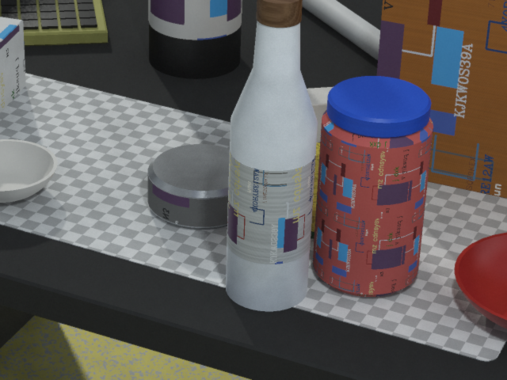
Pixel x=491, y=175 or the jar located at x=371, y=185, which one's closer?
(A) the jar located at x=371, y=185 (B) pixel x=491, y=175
(A) the jar located at x=371, y=185
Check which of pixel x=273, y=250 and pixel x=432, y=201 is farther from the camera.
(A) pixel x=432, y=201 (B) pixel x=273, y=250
(A) pixel x=432, y=201
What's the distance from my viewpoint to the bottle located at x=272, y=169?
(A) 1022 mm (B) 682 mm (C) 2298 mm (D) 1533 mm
(A) 1022 mm
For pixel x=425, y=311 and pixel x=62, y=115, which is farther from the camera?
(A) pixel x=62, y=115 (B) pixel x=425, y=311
(A) pixel x=62, y=115
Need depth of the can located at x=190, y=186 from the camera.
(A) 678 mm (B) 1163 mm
(B) 1163 mm
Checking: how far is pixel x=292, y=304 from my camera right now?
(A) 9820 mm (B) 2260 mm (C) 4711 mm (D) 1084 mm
(D) 1084 mm
